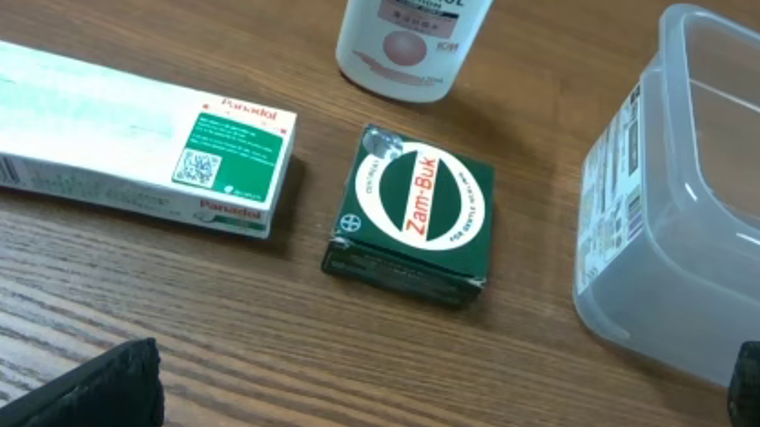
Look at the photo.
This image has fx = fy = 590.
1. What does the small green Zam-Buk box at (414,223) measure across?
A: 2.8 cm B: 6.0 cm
B
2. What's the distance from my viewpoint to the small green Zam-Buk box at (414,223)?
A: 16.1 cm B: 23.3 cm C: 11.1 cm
B
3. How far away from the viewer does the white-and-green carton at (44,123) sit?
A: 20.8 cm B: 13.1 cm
A
